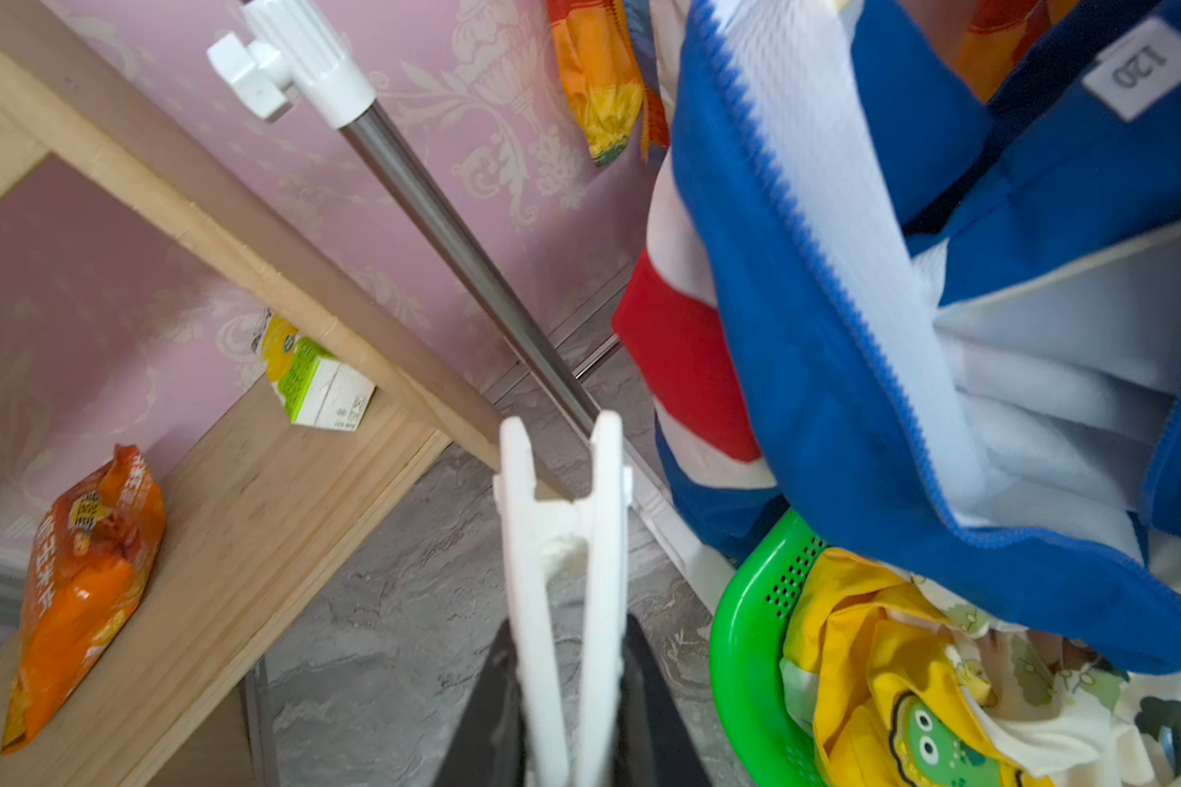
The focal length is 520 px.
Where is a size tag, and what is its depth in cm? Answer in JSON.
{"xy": [1148, 60], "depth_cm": 13.1}
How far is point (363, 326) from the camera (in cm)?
28.6
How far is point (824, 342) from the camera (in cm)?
12.6
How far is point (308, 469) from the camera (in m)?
0.349
